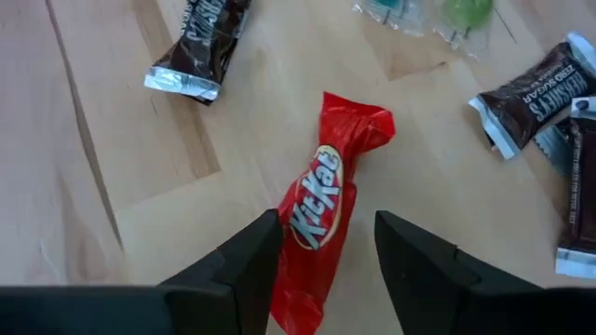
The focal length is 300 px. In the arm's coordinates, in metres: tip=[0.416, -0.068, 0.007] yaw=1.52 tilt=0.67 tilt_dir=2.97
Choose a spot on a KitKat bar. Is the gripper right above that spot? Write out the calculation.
KitKat bar: pixel (317, 209)
Going straight down, the gripper lands at: (328, 222)
Offset right in the image: about -0.006 m
Offset up in the image: about 0.003 m
Image right, in the arm's axes = (cos(yaw), sin(yaw)) = (cos(1.52), sin(1.52)) = (0.051, 0.999)
Image up, in the arm's axes = (-sin(yaw), cos(yaw)) = (-0.999, 0.051)
Move = offset right * image right + offset up * image up = -0.006 * (0.051, 0.999) + 0.003 * (-0.999, 0.051) = (-0.003, -0.006) m
Goal = tip + move = (0.416, -0.068) + (-0.003, -0.006) = (0.413, -0.074) m
Length of the move = sqrt((-0.003)^2 + (-0.006)^2) = 0.007 m
Lined up (within 0.02 m)? 0.007 < 0.02, so yes
